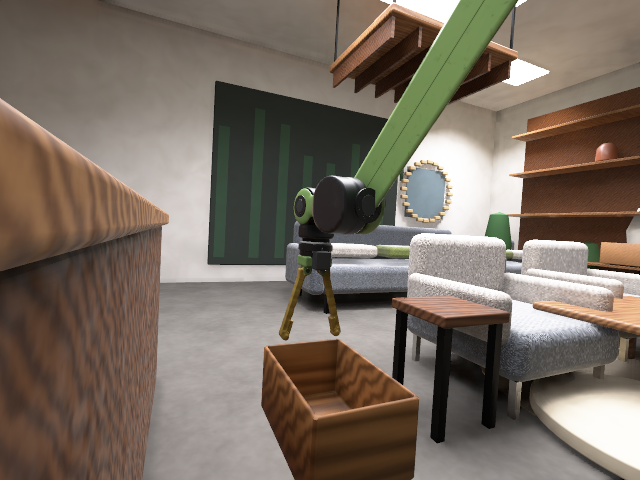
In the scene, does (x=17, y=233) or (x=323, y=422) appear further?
(x=323, y=422)

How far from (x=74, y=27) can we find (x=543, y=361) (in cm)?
560.6

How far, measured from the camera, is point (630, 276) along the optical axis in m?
2.926

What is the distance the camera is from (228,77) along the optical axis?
4.642 meters

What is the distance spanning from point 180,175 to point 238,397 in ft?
11.922

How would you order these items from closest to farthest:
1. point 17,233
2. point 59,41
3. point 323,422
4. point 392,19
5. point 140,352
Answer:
point 17,233, point 323,422, point 140,352, point 392,19, point 59,41

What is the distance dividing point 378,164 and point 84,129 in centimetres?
474.6

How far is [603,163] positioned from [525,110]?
229.8cm

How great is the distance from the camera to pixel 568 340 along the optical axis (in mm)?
1598

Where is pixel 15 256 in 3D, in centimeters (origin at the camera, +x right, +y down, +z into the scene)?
(-9.9, 0.5, 10.6)

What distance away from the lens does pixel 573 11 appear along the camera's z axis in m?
3.735

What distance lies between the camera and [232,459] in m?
1.180

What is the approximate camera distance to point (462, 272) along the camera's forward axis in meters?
2.236

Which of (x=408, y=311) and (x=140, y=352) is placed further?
(x=408, y=311)

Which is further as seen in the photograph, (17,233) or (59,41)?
(59,41)

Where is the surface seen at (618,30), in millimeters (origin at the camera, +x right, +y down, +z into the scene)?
(3690, -2590, 4023)

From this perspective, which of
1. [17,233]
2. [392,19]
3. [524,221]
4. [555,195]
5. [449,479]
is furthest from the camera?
[524,221]

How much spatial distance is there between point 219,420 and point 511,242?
5.412 m

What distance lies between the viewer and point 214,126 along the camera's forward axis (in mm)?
4576

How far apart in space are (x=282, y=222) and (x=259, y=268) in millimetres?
789

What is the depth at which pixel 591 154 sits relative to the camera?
4.868 meters

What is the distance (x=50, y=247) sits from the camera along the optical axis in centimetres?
13.4

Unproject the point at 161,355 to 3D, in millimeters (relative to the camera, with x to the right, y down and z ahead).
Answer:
(-1000, 728, 2052)
